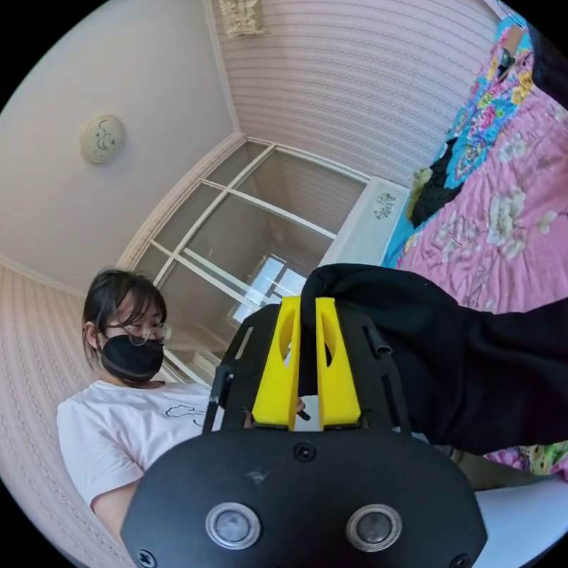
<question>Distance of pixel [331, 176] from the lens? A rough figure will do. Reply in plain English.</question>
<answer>The distance from the camera to pixel [331, 176] is 9 ft.</answer>
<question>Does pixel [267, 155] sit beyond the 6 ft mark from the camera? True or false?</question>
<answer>true</answer>
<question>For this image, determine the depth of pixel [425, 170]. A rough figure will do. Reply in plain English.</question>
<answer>From where the picture was taken, pixel [425, 170] is about 4 ft away.</answer>
